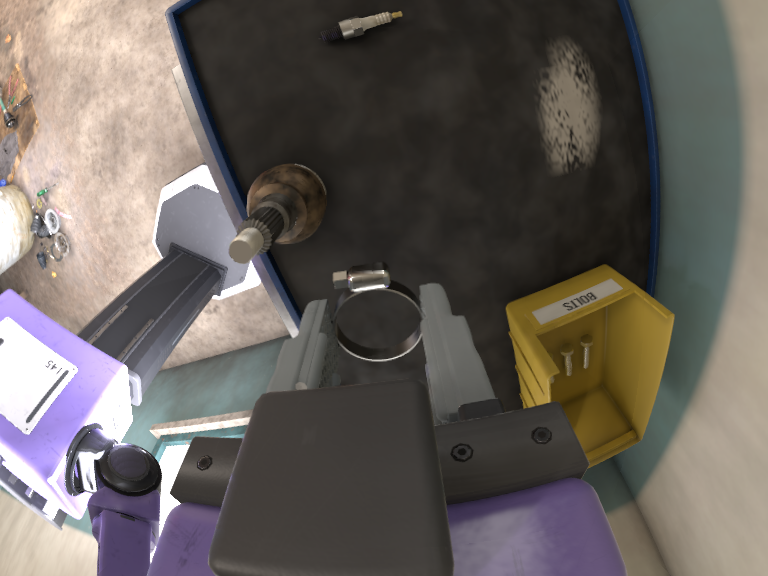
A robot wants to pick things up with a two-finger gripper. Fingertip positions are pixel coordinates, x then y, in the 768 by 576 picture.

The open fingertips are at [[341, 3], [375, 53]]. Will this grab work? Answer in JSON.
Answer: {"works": true}

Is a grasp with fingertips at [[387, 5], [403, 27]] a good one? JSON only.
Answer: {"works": true}

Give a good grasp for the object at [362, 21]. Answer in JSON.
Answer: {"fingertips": [[355, 9], [369, 45]]}

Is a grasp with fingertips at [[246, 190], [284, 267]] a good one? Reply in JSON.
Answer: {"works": true}

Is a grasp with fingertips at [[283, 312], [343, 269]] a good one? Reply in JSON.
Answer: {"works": false, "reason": "misses"}

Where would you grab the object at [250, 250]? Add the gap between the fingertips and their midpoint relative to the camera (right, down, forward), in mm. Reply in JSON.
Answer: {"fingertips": [[223, 200], [301, 251]], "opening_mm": 61, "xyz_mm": [-77, -39, 198]}

